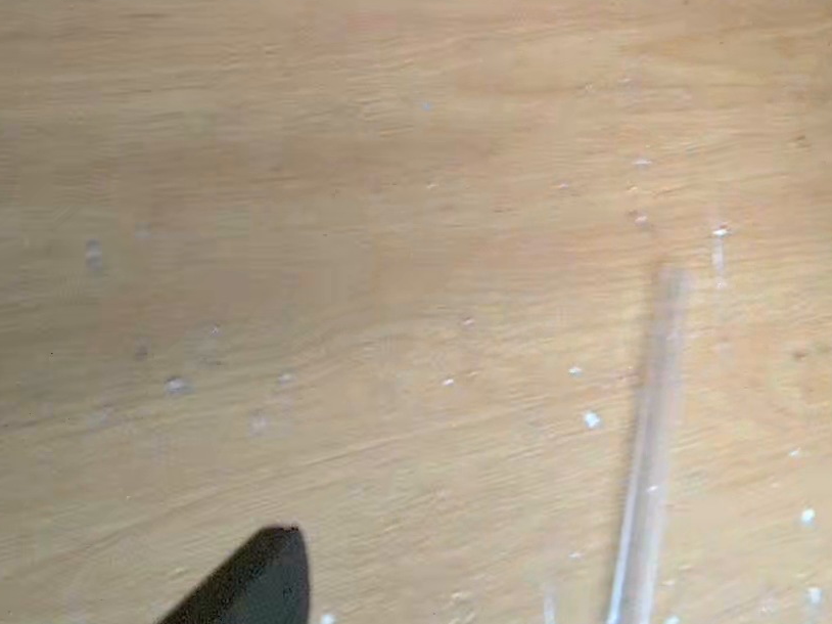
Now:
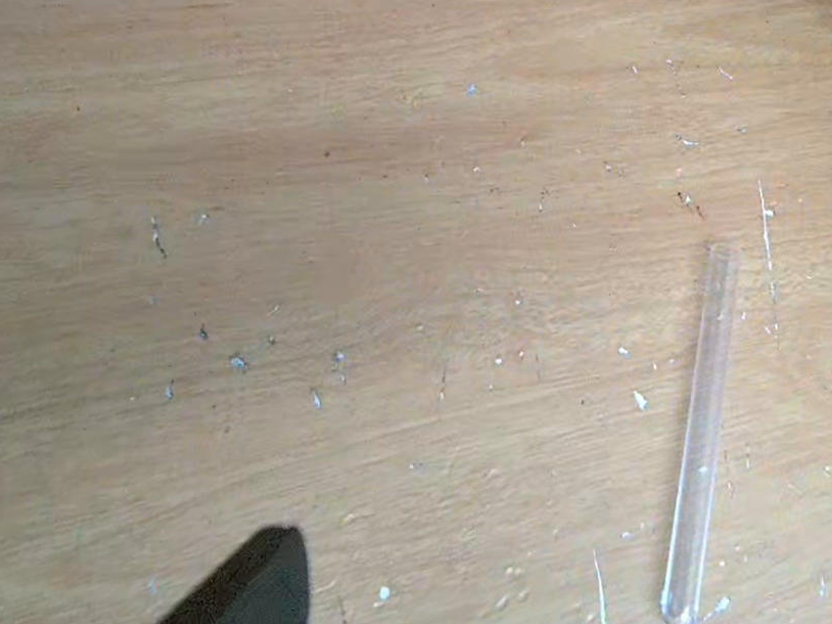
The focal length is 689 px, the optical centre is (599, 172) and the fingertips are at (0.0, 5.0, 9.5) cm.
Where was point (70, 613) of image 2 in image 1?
out of view
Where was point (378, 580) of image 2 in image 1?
[321, 608]
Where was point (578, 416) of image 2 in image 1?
[528, 437]
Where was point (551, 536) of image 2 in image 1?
[499, 559]
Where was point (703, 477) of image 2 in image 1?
[652, 496]
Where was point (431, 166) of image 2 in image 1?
[382, 183]
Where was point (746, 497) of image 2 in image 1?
[695, 515]
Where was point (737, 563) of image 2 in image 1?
[685, 581]
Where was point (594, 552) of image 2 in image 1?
[542, 574]
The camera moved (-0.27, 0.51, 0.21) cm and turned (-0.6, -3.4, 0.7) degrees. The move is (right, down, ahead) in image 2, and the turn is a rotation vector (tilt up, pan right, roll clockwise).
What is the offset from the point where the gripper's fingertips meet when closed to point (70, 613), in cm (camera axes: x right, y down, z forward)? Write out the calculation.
Match in image 1: out of view, so can't triangulate
Estimated depth ≈ 22.9 cm
Right of the camera ≈ -17.7 cm
Down from the camera ≈ 13.7 cm
Offset = (right, down, depth) − fingertips = (-17.7, 13.7, 22.9) − (0.0, 5.0, 9.5) = (-17.7, 8.7, 13.4) cm
Between the fingers? no
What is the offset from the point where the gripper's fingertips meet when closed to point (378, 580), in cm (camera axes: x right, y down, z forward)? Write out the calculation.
Match in image 1: (321, 608)
Lens distortion: small, but non-square pixels can throw off triangulation
Estimated depth ≈ 25.2 cm
Right of the camera ≈ -8.1 cm
Down from the camera ≈ 14.0 cm
Offset = (right, down, depth) − fingertips = (-8.1, 14.0, 25.2) − (0.0, 5.0, 9.5) = (-8.1, 9.0, 15.7) cm
Between the fingers? no
